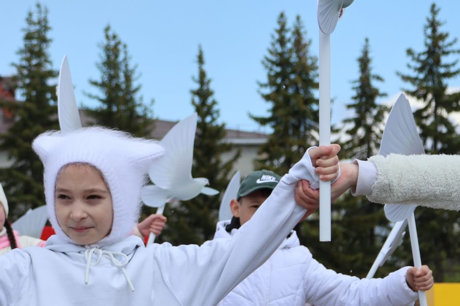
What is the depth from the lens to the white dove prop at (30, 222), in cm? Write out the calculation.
Opposite edges: (13, 222), (46, 222)
True span across the view ~ 24.1 cm
Span in the image = 46 - 13 = 33 px
Focal length ~ 1030 px
Distance from the camera = focal length * true span / span in the image = 1030 * 24.1 / 33 = 752.2 cm
